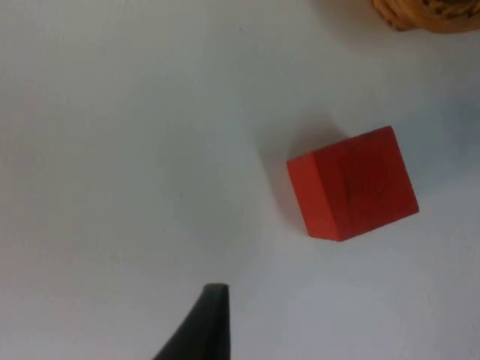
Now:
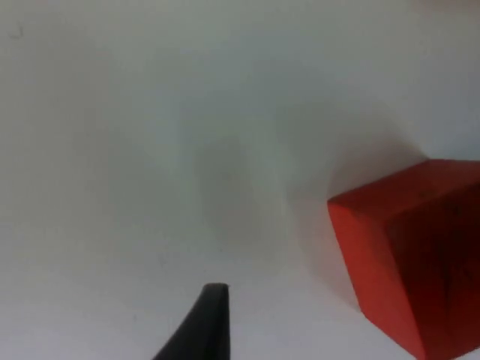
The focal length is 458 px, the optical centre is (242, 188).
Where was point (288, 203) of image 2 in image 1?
[261, 162]
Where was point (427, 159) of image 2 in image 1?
[349, 139]
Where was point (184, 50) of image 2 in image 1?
[198, 66]
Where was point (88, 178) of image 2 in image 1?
[137, 139]
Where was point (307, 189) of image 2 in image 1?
[273, 154]
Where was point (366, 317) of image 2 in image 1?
[310, 235]
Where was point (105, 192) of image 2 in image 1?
[147, 148]
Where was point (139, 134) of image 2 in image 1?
[170, 114]
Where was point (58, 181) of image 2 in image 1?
[119, 140]
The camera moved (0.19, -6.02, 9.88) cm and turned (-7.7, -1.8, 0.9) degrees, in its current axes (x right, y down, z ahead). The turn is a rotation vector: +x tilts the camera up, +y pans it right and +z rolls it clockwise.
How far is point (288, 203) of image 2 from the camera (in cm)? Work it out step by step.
Match in image 1: (261, 162)
Lens distortion: small
With the camera's turn undone = (261, 162) rotated by (7.7, 1.8, -0.9) degrees = (275, 99)
Shift in y = 99 − 203 = -104 px
Pixels from centre = 99 − 188 = -89 px
Depth = (focal length × move down − pixels from centre × move ahead) ÷ shift = (458 × (-6.02) − (-89) × 9.88) ÷ (-104) = (-2757.16 − (-879.32)) ÷ (-104) = -1877.84 ÷ (-104) = 18.1 cm
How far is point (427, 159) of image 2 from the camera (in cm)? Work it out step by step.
Match in image 1: (349, 139)
Lens distortion: small
With the camera's turn undone = (349, 139) rotated by (7.7, 1.8, -0.9) degrees = (366, 73)
Shift in y = 73 − 159 = -86 px
Pixels from centre = 73 − 188 = -115 px
Depth = (focal length × move down − pixels from centre × move ahead) ÷ shift = (458 × (-6.02) − (-115) × 9.88) ÷ (-86) = (-2757.16 − (-1136.2)) ÷ (-86) = -1620.96 ÷ (-86) = 18.8 cm
